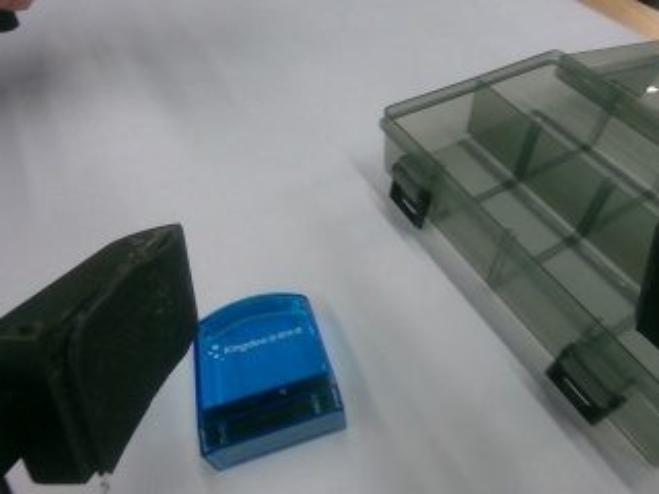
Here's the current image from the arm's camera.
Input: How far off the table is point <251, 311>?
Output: 1.8 centimeters
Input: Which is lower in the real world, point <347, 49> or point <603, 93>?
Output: point <347, 49>
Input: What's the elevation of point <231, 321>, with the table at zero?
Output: 1.8 centimeters
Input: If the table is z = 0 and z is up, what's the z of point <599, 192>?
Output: 3.1 centimeters
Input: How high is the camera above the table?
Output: 17.9 centimeters
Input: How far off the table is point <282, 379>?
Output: 1.9 centimeters
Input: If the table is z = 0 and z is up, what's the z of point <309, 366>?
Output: 2.0 centimeters
